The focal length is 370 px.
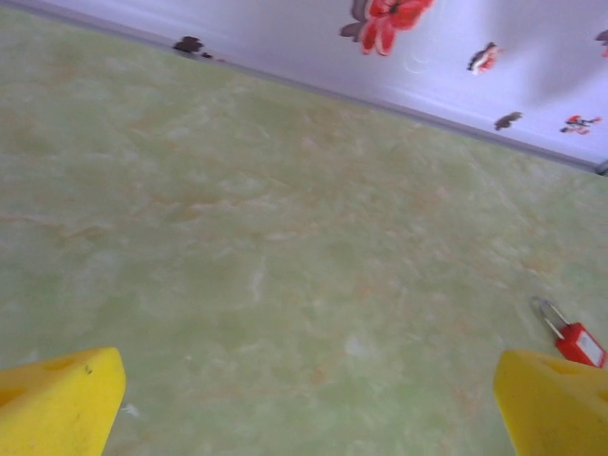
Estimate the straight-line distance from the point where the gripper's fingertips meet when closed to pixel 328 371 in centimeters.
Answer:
22.0

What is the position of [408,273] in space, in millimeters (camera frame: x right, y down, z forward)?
(106, 46, 381)

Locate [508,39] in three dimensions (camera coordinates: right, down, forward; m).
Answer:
(0.257, -0.237, 0.465)

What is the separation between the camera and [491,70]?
50.4 cm

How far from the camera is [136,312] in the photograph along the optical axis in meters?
0.261

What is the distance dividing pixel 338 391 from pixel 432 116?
429 mm

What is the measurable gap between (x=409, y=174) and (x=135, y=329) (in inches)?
13.71

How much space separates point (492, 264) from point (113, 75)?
45.7 centimetres

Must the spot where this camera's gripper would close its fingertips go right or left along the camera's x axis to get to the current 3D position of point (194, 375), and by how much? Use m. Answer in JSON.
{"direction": "left", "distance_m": 0.077}

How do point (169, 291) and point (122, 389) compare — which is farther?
point (169, 291)

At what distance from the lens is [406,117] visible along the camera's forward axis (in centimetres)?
52.5

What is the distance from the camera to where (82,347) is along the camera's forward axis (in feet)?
0.782

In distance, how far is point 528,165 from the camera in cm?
59.5

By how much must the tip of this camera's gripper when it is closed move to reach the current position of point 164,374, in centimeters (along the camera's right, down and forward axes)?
(-9.5, 6.9, 15.5)

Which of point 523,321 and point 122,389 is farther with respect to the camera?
point 523,321

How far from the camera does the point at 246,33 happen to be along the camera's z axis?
0.420 meters

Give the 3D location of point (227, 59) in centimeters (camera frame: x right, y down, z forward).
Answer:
(-9.1, -20.1, 44.3)

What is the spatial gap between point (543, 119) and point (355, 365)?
21.18 inches

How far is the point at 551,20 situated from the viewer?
0.449 m

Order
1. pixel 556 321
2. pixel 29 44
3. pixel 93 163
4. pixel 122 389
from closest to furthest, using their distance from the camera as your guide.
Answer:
1. pixel 122 389
2. pixel 93 163
3. pixel 29 44
4. pixel 556 321

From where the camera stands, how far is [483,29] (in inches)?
17.69

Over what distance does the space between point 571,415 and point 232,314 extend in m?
0.245

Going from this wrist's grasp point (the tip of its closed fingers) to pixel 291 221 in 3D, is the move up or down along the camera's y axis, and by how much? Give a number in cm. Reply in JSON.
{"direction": "up", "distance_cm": 3.5}

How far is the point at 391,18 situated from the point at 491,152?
26.8 centimetres

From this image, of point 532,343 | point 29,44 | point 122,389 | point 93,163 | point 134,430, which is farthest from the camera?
point 532,343

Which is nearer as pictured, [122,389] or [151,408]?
[122,389]

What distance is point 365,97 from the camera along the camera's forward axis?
51.3 centimetres
